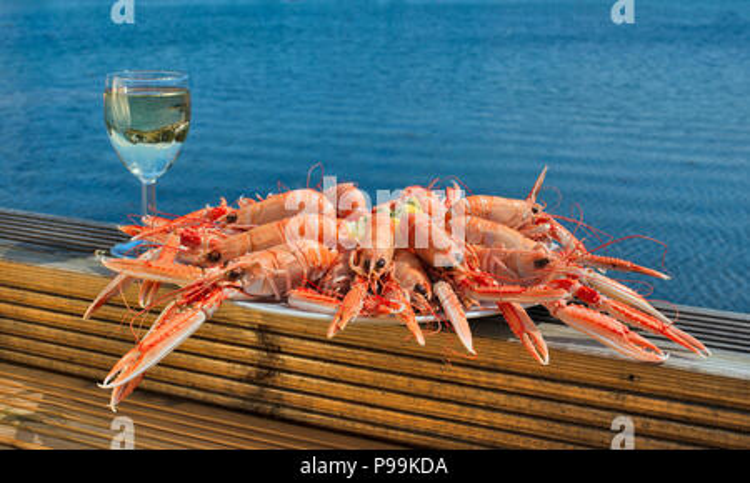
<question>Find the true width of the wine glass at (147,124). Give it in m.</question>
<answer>0.077 metres.</answer>
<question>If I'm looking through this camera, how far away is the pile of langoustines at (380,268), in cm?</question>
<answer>95.2 centimetres.</answer>
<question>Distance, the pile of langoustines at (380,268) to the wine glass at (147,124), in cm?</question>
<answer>28.3 centimetres.</answer>
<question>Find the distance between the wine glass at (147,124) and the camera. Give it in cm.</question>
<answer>108.3 centimetres.</answer>
